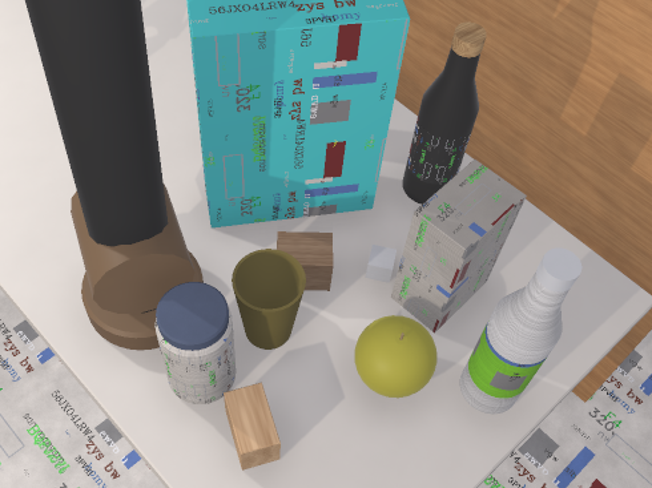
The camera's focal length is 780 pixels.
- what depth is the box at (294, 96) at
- 735 mm
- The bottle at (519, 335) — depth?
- 658 mm
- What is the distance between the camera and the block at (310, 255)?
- 810 mm
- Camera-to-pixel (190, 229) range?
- 879 mm
